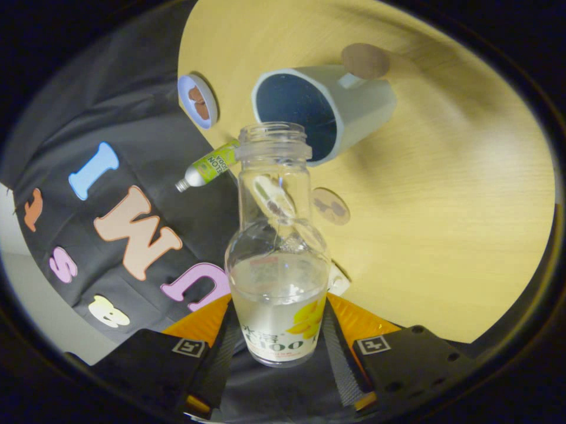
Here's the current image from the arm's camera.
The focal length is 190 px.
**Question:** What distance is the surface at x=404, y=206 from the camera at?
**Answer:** Approx. 21.8 centimeters

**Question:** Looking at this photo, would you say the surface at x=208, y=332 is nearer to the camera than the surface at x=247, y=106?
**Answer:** Yes

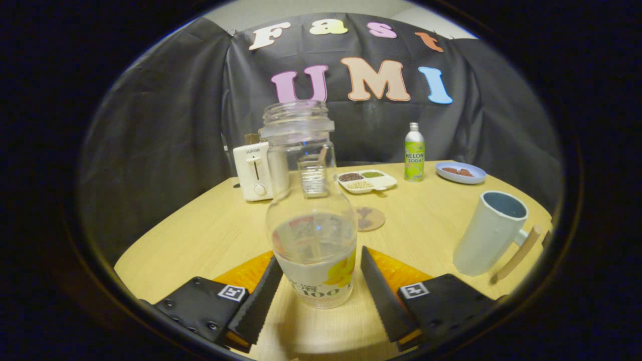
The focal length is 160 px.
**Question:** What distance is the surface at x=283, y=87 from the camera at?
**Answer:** Approx. 68.3 centimeters

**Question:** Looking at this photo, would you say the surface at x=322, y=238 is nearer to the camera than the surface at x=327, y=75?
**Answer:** Yes

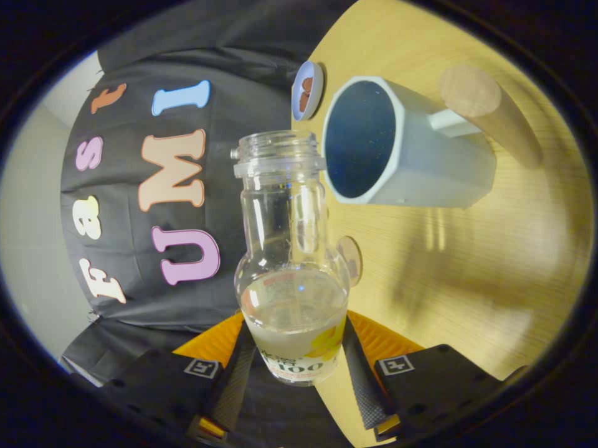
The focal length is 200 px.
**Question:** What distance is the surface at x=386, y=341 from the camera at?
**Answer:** Approx. 8.8 centimeters

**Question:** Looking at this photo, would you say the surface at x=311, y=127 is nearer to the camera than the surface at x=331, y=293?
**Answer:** No

